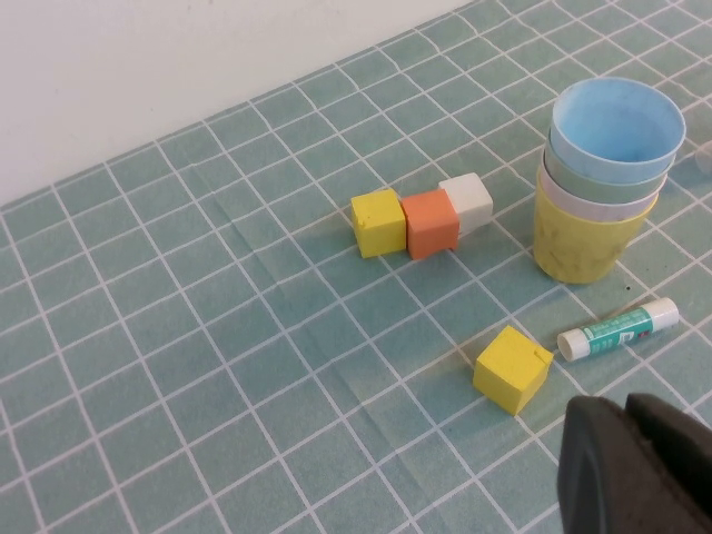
**If x-coordinates increased from the right edge toward the left edge, would the orange block at column 434, row 223 have a lower x-coordinate than the blue cup at column 616, row 128?**
no

**If a hook dragged the green cup at column 590, row 189 horizontally until it lined up with the picture's centre, would it move left or right?**
left

**Would the green cup at column 590, row 189 have to move leftward in the picture to reach its centre?**
yes

**Moving your eyes downward from the top of the picture, which do you hit first: the orange block at column 434, row 223 or the blue cup at column 616, row 128?**
the blue cup

**If you pan a magnifier upward starting at the photo's bottom edge, which of the blue cup at column 616, row 128 or the orange block at column 434, row 223 does it pass over first?**
the orange block

